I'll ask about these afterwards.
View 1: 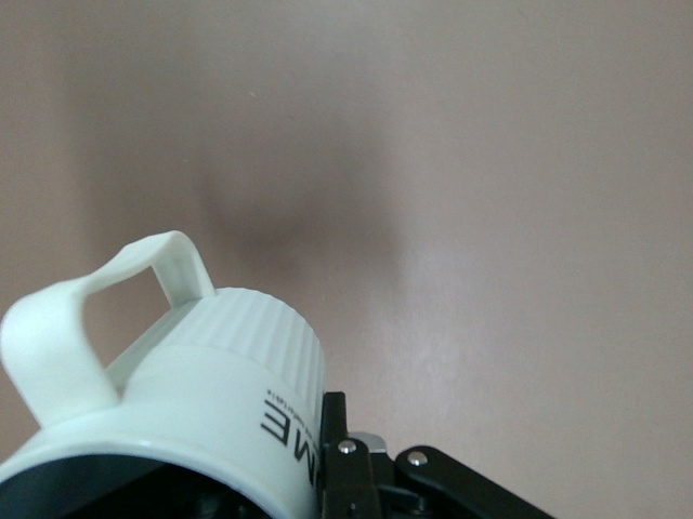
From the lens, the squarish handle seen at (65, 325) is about ninety-six millimetres away.
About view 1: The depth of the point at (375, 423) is three hundred forty-nine millimetres.
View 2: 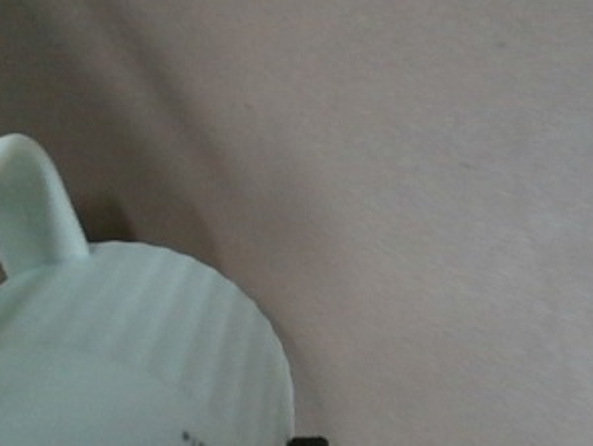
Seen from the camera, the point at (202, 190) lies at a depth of two hundred one millimetres.
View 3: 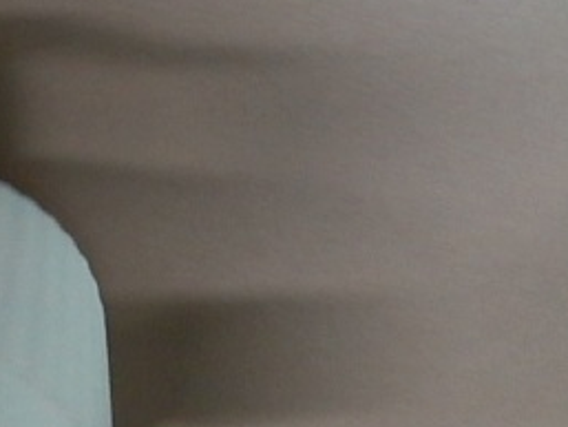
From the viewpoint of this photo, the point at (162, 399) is one hundred eighty-one millimetres away.
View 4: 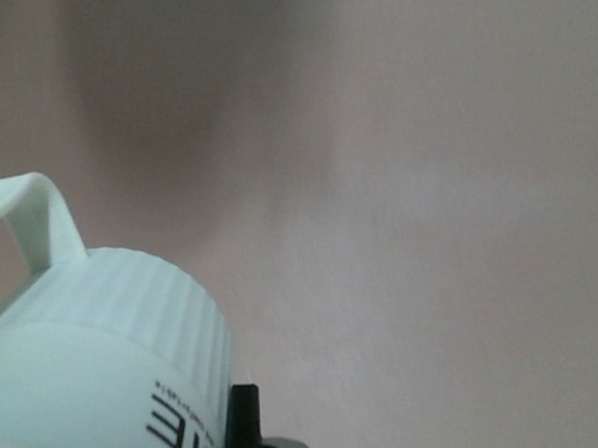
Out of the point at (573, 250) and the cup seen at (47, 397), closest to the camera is the cup seen at (47, 397).
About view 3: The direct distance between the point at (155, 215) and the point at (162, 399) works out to forty-three millimetres.
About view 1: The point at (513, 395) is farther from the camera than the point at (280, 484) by two hundred forty-three millimetres.
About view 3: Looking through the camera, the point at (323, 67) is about one hundred fifty-five millimetres away.
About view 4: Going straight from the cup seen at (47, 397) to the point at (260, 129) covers two hundred twenty millimetres.
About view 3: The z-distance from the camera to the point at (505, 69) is one hundred sixty millimetres.
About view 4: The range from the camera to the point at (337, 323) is three hundred twenty-three millimetres.
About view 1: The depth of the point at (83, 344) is ninety-seven millimetres.
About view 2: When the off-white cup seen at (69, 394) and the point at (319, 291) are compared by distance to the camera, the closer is the off-white cup seen at (69, 394).
